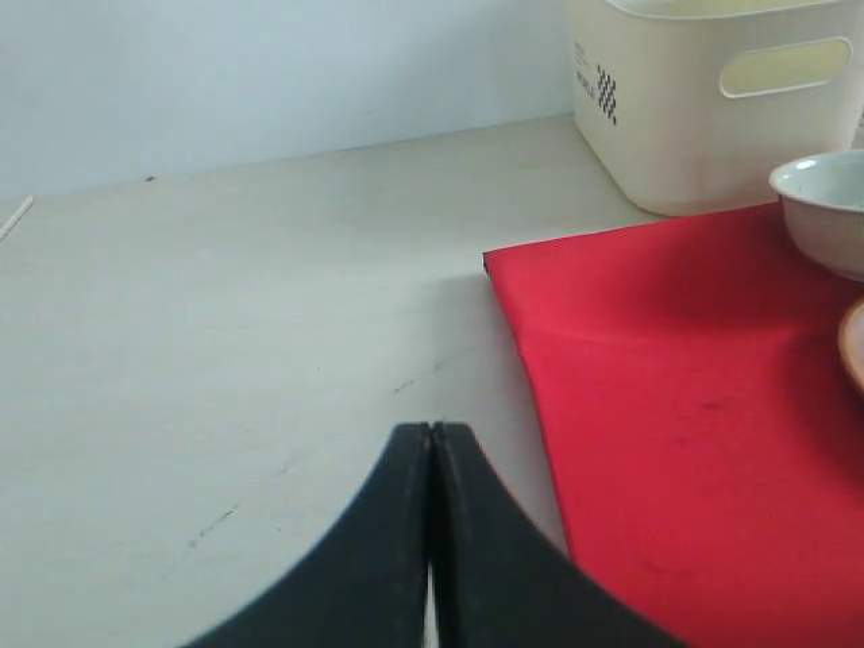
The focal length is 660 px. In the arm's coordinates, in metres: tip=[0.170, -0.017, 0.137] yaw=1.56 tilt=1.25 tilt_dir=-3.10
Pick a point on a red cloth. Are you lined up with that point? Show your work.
Red cloth: at (699, 411)
Spot straight below the gripper: below the image
Offset right in the image: about 0.107 m
Offset up in the image: about 0.141 m
Image right, in the arm's axes = (cos(yaw), sin(yaw)) = (cos(1.56), sin(1.56)) = (0.011, 1.000)
Image up, in the arm's axes = (-sin(yaw), cos(yaw)) = (-1.000, 0.011)
Move = offset right * image right + offset up * image up = 0.107 * (0.011, 1.000) + 0.141 * (-1.000, 0.011) = (-0.140, 0.109) m
New position = tip + move = (0.170, -0.017) + (-0.140, 0.109) = (0.030, 0.092) m
Distance to move = sqrt((-0.140)^2 + 0.109^2) = 0.177 m
Lined up (within 0.02 m)? 0.177 >= 0.02, so no
